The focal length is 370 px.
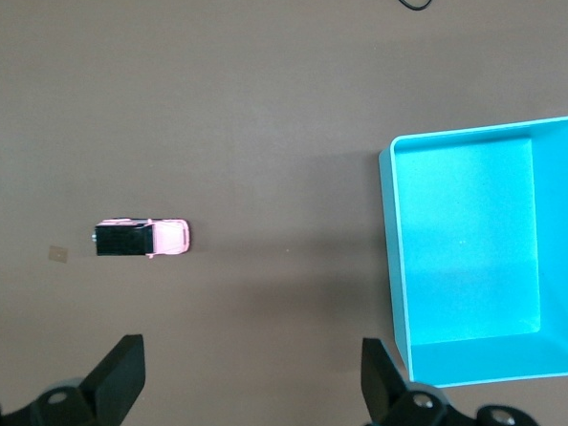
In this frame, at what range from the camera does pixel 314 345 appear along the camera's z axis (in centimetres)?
56.6

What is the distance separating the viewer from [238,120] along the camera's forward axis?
537 millimetres

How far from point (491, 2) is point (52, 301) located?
2.575 feet

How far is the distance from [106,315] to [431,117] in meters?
0.572

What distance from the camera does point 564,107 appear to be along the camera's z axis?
0.527m

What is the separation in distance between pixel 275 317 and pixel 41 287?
366 mm

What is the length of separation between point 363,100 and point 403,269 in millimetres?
246

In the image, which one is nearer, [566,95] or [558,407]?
[566,95]

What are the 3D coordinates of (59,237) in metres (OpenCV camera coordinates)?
(-0.342, 0.037, 0.557)

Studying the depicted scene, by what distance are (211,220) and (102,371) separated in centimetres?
43.5

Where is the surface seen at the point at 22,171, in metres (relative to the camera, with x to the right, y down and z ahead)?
(-0.394, -0.063, 0.549)

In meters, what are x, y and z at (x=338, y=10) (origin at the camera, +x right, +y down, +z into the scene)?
(0.077, -0.288, 0.521)

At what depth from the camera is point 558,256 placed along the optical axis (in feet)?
1.646

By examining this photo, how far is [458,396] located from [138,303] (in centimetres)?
51.4

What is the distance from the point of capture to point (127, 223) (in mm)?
497

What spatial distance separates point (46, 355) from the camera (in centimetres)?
57.5

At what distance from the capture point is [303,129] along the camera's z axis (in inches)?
21.14

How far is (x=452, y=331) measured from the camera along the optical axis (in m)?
0.556

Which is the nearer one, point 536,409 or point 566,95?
point 566,95

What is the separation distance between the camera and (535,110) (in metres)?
0.529
